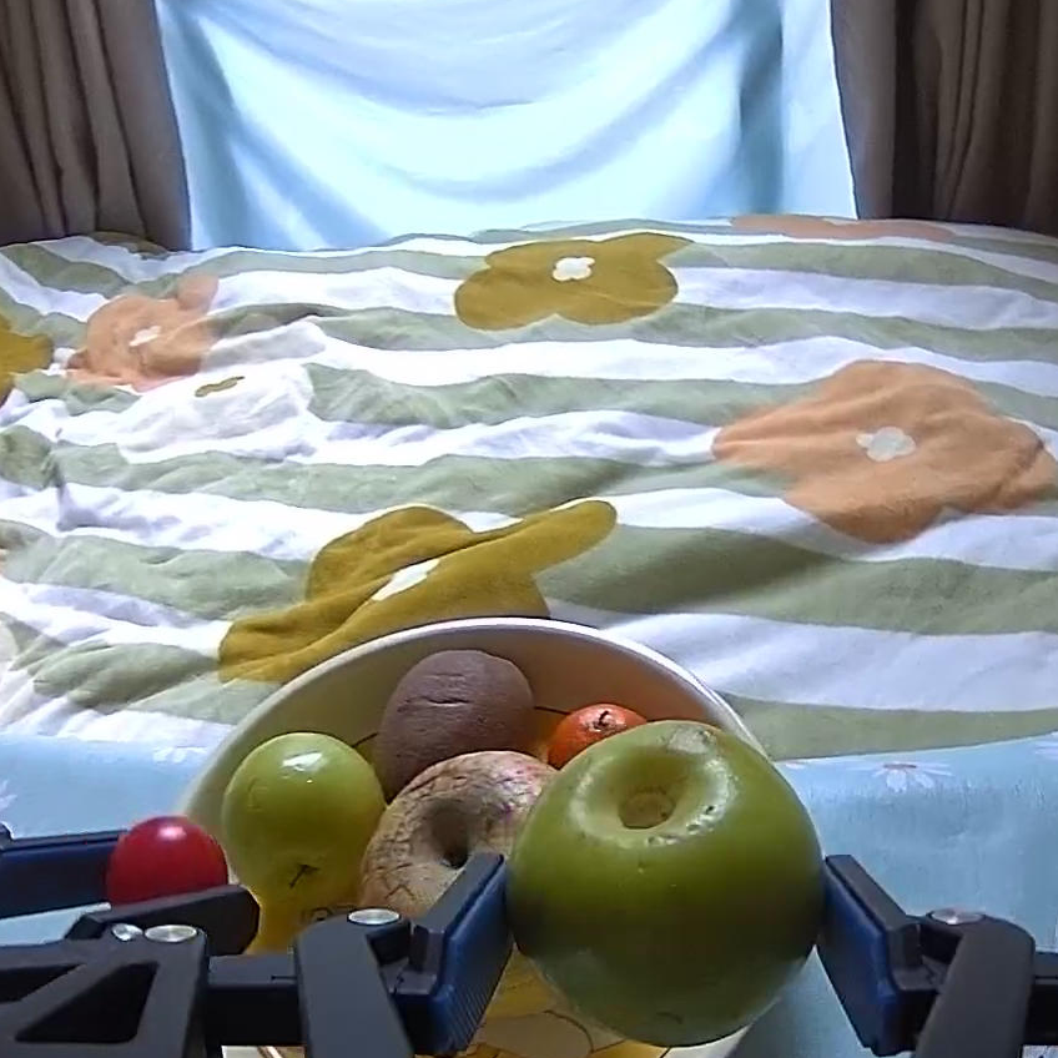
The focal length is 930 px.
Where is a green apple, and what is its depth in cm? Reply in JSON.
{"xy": [663, 875], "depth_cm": 11.5}
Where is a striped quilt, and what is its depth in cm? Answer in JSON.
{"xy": [920, 485], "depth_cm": 71.0}
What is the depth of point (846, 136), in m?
1.240
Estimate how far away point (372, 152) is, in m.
1.329
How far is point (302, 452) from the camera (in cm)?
84.0
